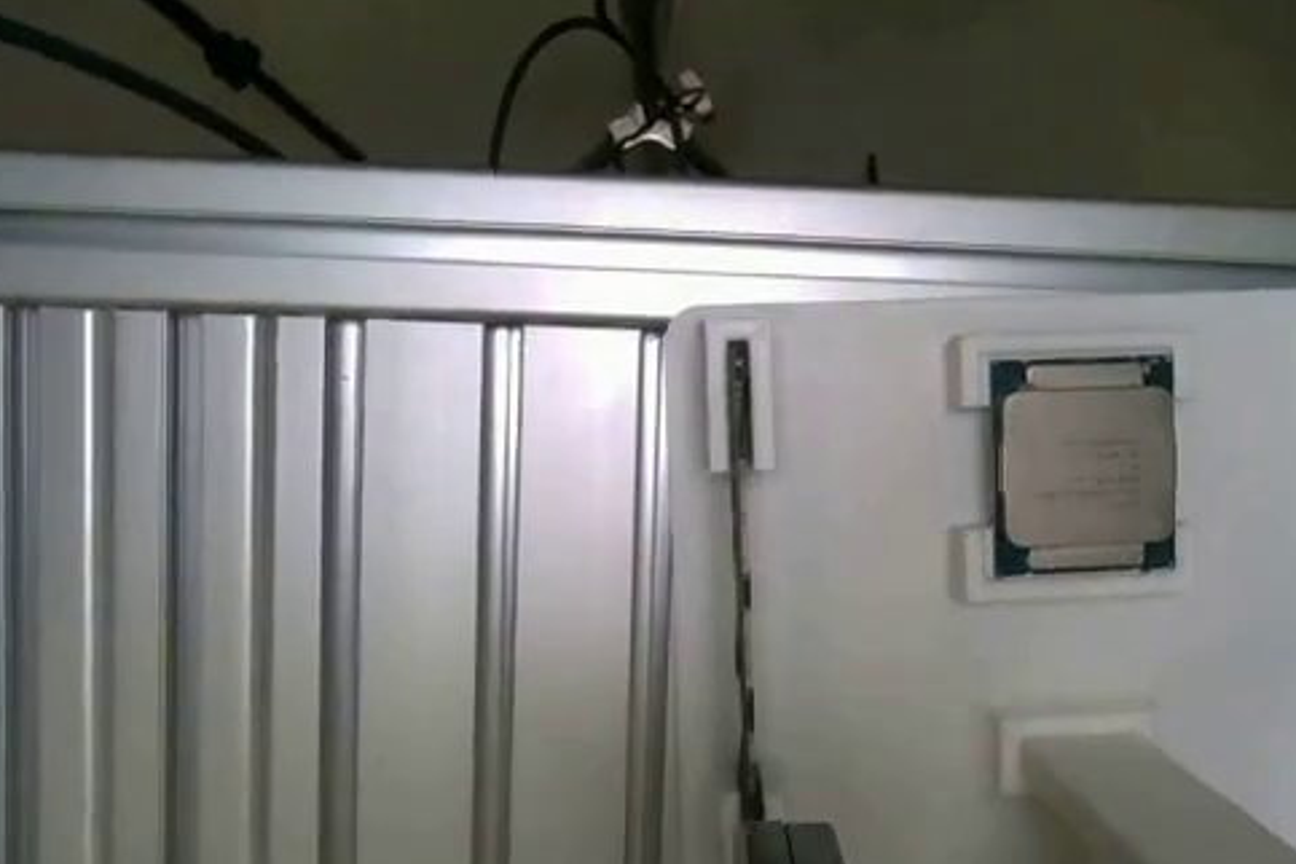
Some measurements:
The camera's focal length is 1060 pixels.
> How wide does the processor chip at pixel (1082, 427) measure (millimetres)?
around 43 millimetres
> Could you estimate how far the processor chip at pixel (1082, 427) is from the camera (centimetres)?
around 25.3 centimetres
